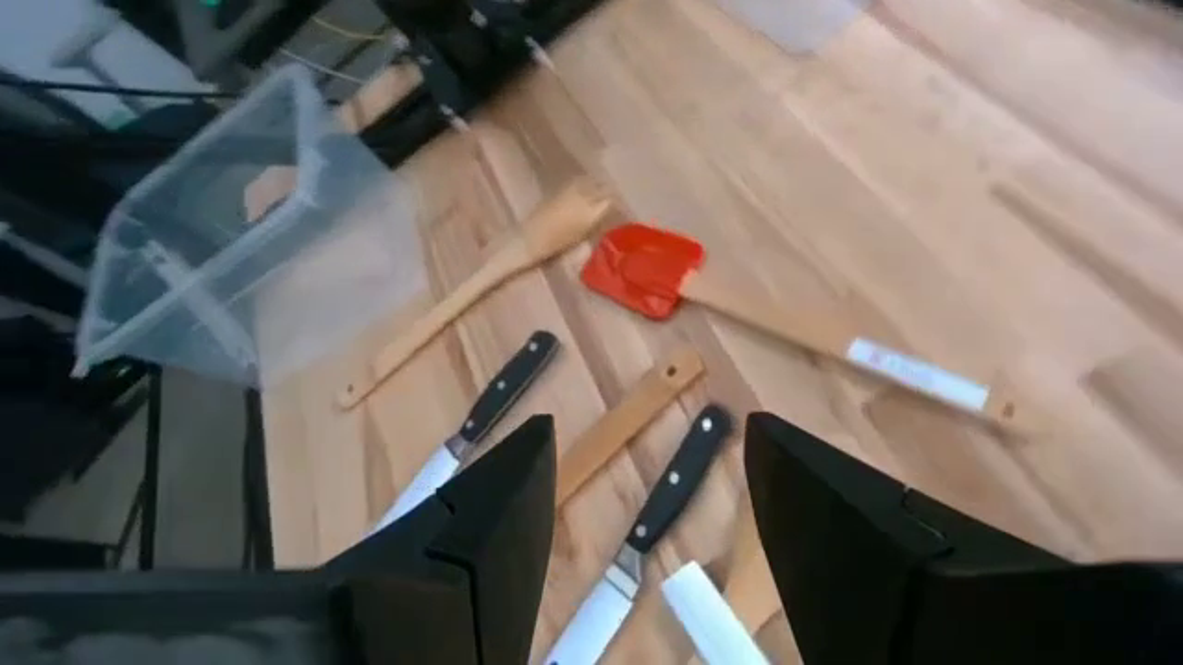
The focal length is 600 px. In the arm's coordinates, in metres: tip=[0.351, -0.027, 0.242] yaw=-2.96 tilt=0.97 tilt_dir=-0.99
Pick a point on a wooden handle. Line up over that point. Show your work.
Wooden handle: at (568, 215)
Spot straight below the gripper: (865, 579)
Offset right in the picture ≈ -0.170 m
Offset up in the picture ≈ 0.283 m
Picture right, in the arm's axes = (cos(yaw), sin(yaw)) = (cos(-2.96), sin(-2.96)) = (-0.984, -0.181)
Picture up, in the arm's axes = (-sin(yaw), cos(yaw)) = (0.181, -0.984)
Move = offset right × picture right + offset up × picture up = -0.170 × (-0.984, -0.181) + 0.283 × (0.181, -0.984) = (0.219, -0.248) m
New position = tip + move = (0.351, -0.027) + (0.219, -0.248) = (0.570, -0.275) m
Distance to move = √(0.219² + (-0.248)²) = 0.331 m
Already lined up (within 0.02 m)? 0.331 ≥ 0.02, so no
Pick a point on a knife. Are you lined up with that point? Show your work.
Knife: at (601, 616)
Spot straight below the gripper: (865, 579)
Offset right in the picture ≈ -0.146 m
Offset up in the picture ≈ -0.014 m
Picture right, in the arm's axes = (cos(yaw), sin(yaw)) = (cos(-2.96), sin(-2.96)) = (-0.984, -0.181)
Picture up, in the arm's axes = (-sin(yaw), cos(yaw)) = (0.181, -0.984)
Move = offset right × picture right + offset up × picture up = -0.146 × (-0.984, -0.181) + (-0.014) × (0.181, -0.984) = (0.141, 0.040) m
New position = tip + move = (0.351, -0.027) + (0.141, 0.040) = (0.492, 0.013) m
Distance to move = √(0.141² + 0.040²) = 0.147 m
Lined up (within 0.02 m)? 0.147 ≥ 0.02, so no
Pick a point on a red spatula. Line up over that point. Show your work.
Red spatula: at (647, 259)
Spot straight below the gripper: (865, 579)
Offset right in the picture ≈ -0.104 m
Offset up in the picture ≈ 0.219 m
Picture right, in the arm's axes = (cos(yaw), sin(yaw)) = (cos(-2.96), sin(-2.96)) = (-0.984, -0.181)
Picture up, in the arm's axes = (-sin(yaw), cos(yaw)) = (0.181, -0.984)
Move = offset right × picture right + offset up × picture up = -0.104 × (-0.984, -0.181) + 0.219 × (0.181, -0.984) = (0.142, -0.197) m
New position = tip + move = (0.351, -0.027) + (0.142, -0.197) = (0.493, -0.224) m
Distance to move = √(0.142² + (-0.197)²) = 0.243 m
Already lined up (within 0.02 m)? 0.243 ≥ 0.02, so no
